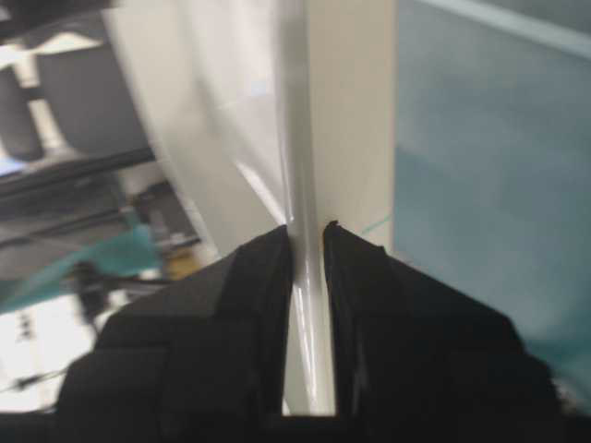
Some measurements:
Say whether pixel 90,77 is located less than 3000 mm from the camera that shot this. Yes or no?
yes

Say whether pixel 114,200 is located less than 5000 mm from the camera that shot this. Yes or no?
yes

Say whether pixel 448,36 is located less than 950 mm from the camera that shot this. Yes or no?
yes

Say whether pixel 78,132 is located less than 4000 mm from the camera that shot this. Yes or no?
yes

